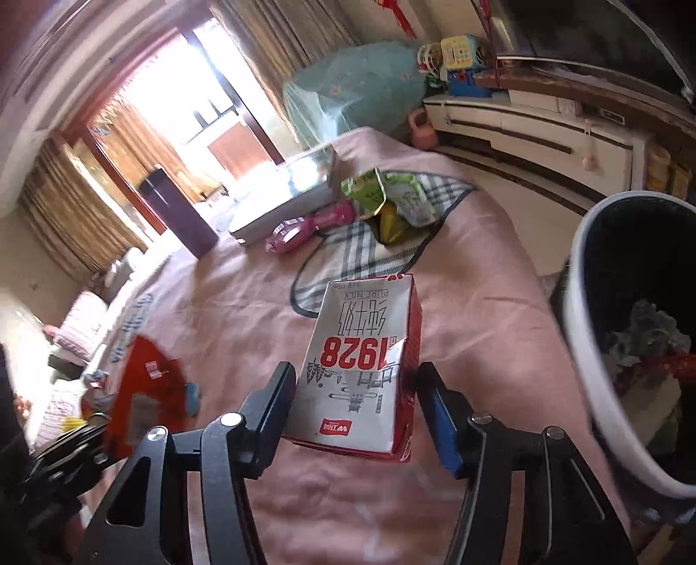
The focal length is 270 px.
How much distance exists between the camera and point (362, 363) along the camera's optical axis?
0.350 ft

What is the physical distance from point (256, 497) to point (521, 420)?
15.8 cm

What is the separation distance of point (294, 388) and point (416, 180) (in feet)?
0.762

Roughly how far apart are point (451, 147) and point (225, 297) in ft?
4.965

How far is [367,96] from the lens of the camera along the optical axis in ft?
3.852

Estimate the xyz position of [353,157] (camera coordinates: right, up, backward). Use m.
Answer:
(0.000, 0.226, -0.388)

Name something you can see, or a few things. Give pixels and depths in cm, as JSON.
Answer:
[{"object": "red-and-white cardboard milk carton", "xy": [366, 365], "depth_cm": 10.6}]

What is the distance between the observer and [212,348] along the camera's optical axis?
247mm

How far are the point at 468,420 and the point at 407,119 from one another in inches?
64.76

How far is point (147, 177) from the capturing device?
330 millimetres

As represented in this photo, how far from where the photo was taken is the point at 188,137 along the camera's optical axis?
101.59 inches

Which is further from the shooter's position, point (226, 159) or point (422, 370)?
point (226, 159)

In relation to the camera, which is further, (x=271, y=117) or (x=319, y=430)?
(x=271, y=117)

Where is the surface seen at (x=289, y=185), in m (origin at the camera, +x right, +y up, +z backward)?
(-0.093, 0.165, -0.359)

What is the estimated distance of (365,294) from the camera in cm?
12.9

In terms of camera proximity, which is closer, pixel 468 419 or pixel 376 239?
pixel 468 419

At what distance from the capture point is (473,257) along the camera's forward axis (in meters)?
0.161

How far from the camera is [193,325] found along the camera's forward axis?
298mm
